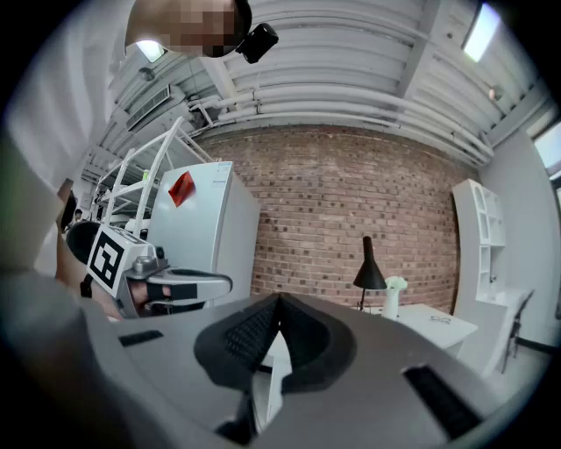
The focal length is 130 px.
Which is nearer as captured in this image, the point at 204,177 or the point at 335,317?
the point at 335,317

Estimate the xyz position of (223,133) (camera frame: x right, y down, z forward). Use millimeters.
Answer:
(-779, -1206, 1486)

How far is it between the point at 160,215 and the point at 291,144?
129.0 centimetres

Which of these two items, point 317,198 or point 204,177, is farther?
point 317,198

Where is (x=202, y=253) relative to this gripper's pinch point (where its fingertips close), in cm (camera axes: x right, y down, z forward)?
(-32.2, 7.1, 38.9)

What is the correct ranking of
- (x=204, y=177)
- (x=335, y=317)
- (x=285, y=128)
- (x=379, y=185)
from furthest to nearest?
1. (x=285, y=128)
2. (x=379, y=185)
3. (x=204, y=177)
4. (x=335, y=317)

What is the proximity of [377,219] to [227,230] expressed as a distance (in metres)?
1.133

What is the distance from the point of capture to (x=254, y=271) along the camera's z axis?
105.8 centimetres

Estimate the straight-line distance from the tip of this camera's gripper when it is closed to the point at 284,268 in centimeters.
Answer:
96.8

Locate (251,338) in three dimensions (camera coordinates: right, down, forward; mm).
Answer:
(-19, 73, 67)

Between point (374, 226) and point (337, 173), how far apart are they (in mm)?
575

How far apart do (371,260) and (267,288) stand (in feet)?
2.631

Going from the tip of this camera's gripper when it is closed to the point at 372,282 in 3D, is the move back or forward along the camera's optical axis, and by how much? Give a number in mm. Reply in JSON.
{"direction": "forward", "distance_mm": 328}

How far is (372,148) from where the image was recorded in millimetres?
1118

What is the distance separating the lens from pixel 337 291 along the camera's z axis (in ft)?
3.026

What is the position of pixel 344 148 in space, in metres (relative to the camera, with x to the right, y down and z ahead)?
(0.632, -0.762, 1.163)

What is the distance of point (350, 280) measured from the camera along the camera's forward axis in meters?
0.923

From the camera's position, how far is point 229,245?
25.30 inches

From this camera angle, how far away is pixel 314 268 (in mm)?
989

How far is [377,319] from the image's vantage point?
0.054m

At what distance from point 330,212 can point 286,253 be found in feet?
1.603

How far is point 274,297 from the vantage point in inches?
3.96

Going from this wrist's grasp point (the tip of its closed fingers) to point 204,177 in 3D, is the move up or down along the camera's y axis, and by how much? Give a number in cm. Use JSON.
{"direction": "up", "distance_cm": 27.7}

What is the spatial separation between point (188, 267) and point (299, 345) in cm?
59.9

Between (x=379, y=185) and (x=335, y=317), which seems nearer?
(x=335, y=317)

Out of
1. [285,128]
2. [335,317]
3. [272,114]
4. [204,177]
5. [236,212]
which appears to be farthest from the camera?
[285,128]

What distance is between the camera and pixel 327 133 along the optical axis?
1.231 m
